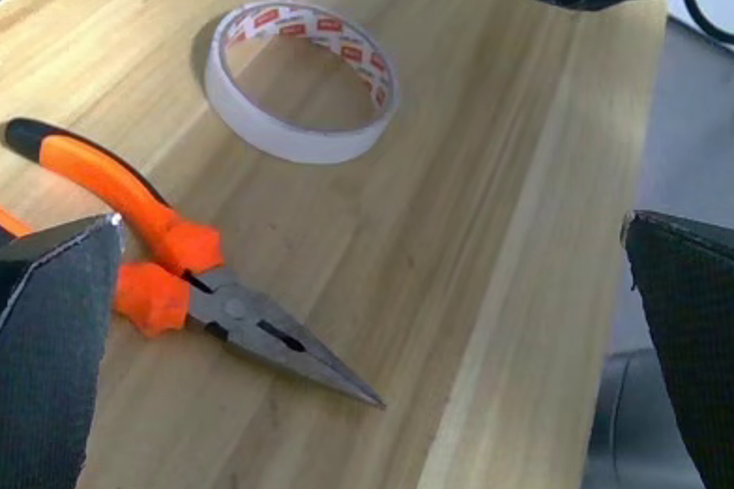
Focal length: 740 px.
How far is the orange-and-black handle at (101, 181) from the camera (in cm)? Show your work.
Real size ≈ 9.2 cm
Edge pixels: (17, 118), (215, 267)
Size in the image = sqrt((215 - 17)^2 + (267 - 118)^2) = 248 px
Depth = focal length * real size / size in the image = 740 * 9.2 / 248 = 27.5 cm
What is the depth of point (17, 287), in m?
0.073
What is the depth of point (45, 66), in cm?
30.0
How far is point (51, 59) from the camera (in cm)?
30.4
